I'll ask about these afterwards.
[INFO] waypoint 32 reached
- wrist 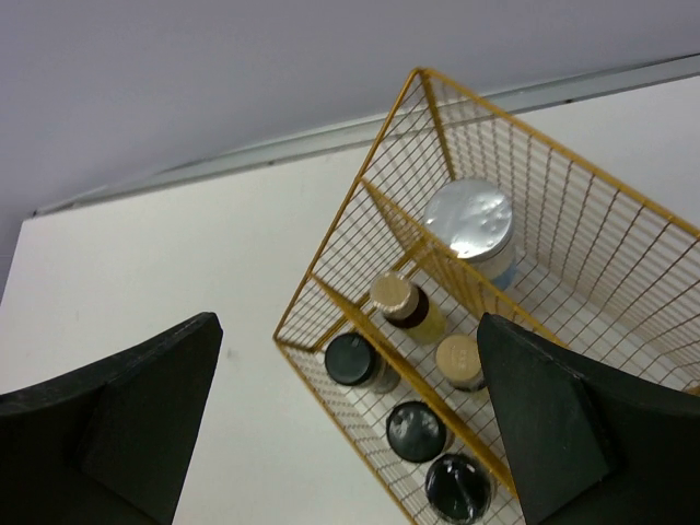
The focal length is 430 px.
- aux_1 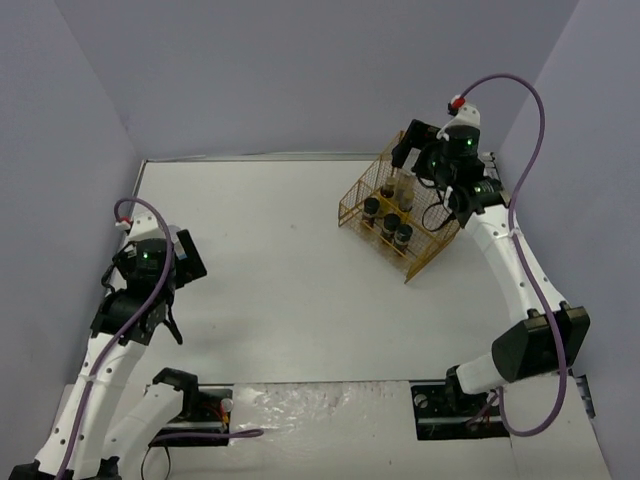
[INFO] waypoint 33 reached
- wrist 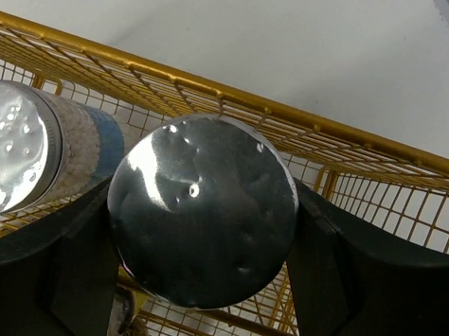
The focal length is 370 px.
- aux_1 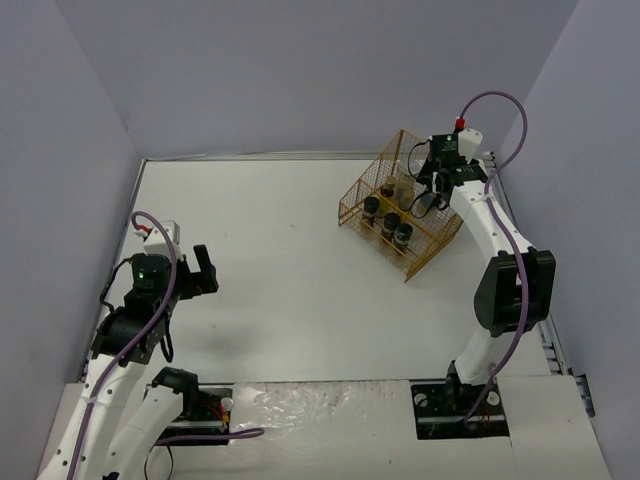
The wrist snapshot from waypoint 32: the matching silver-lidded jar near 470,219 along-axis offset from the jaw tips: 0.120 m
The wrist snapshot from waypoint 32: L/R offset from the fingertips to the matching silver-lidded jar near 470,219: Right: 0.079 m
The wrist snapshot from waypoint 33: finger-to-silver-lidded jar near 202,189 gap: 0.043 m
